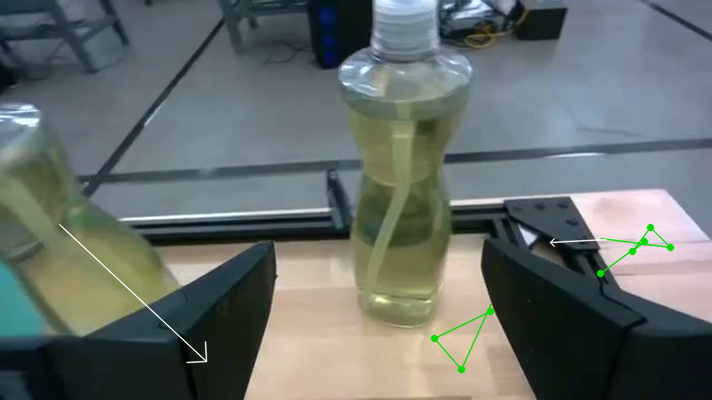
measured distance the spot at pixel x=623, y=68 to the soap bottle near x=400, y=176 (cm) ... 267
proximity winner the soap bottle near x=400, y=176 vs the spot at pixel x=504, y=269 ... spot at pixel x=504, y=269
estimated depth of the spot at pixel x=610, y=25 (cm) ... 262
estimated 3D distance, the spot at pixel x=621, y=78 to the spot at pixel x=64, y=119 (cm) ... 344
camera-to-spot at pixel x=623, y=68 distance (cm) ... 218
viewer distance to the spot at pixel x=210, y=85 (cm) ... 246
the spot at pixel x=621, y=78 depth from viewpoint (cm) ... 210
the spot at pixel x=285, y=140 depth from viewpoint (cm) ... 193
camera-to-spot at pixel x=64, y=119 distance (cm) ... 229
